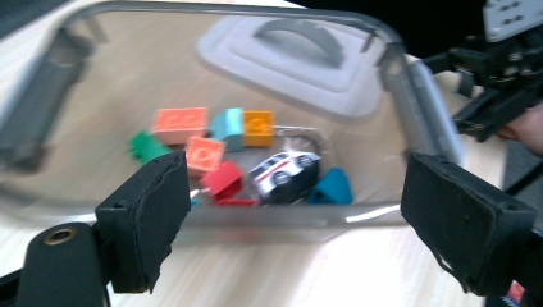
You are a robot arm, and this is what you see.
| the white toy car near (286, 174) observed depth | 23.2 cm. |
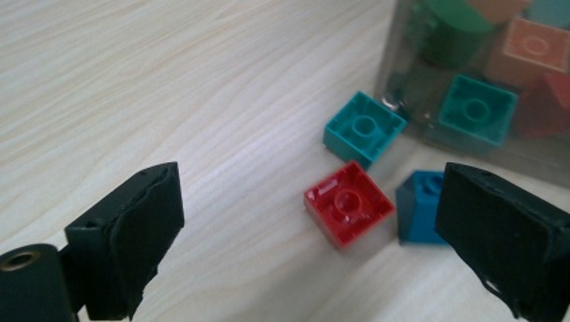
| the red brick near (348, 203) observed depth | 14.6 cm. |
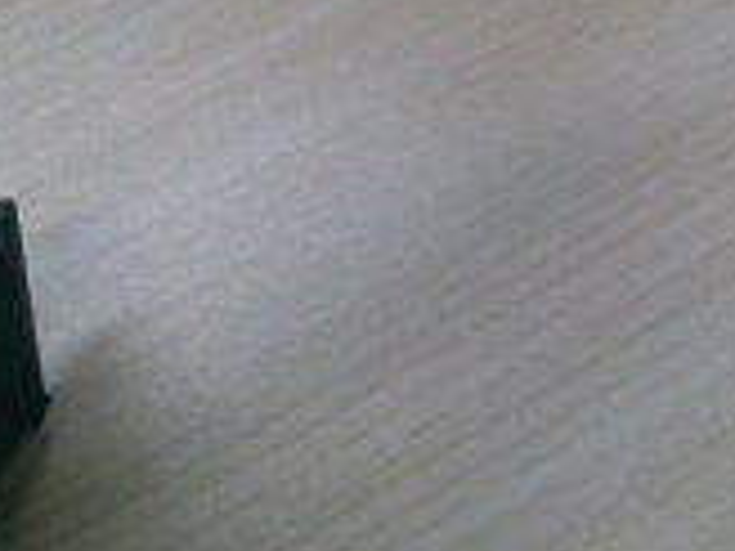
| the spot at pixel (459, 181) observed depth | 10.8 cm. |
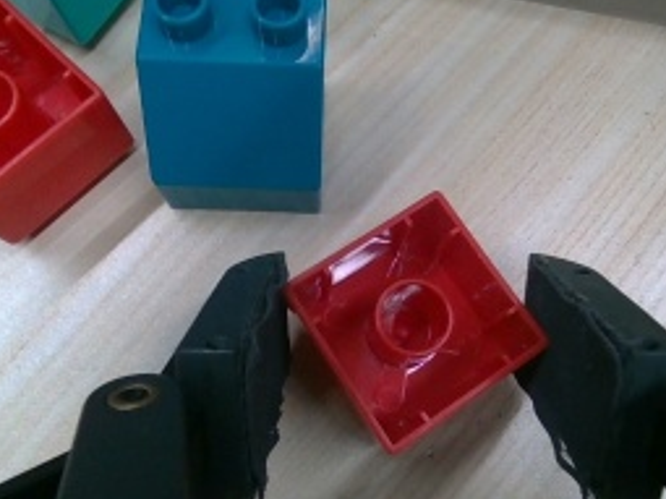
| the red brick near (413, 338) observed depth | 8.8 cm. |
